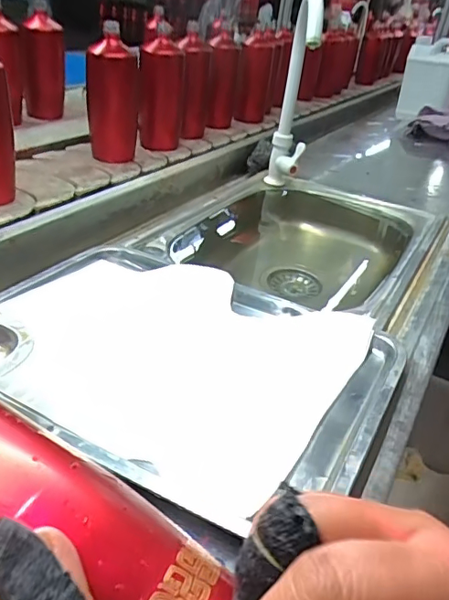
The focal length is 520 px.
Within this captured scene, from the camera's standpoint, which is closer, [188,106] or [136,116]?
[136,116]

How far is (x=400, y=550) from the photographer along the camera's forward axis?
147 mm

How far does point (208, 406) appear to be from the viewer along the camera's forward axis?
595 millimetres

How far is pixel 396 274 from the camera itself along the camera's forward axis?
0.687m

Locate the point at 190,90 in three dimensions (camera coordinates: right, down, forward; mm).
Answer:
(-70, -437, 1100)

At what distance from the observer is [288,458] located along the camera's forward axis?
22.85 inches

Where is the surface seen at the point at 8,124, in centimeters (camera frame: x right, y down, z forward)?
(-27.9, -22.6, 68.5)

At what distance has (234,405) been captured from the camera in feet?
1.942

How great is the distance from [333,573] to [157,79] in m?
0.981

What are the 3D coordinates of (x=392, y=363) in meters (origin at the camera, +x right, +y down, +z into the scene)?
(0.157, 0.059, 0.485)

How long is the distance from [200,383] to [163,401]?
1.91 inches

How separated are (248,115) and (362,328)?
0.993m

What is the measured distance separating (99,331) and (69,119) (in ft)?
2.419

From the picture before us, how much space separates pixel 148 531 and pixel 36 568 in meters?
0.071

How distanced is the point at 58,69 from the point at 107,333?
727mm

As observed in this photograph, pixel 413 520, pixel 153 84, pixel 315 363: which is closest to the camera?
pixel 413 520

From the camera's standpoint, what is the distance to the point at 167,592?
18.8cm

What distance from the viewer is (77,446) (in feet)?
1.200

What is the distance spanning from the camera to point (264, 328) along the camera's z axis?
57.0 cm

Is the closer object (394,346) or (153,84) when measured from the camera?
(394,346)

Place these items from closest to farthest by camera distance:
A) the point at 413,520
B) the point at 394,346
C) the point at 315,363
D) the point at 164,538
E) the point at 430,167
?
the point at 413,520 → the point at 164,538 → the point at 394,346 → the point at 315,363 → the point at 430,167

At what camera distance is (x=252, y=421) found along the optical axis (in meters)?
0.587

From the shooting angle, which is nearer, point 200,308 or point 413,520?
point 413,520
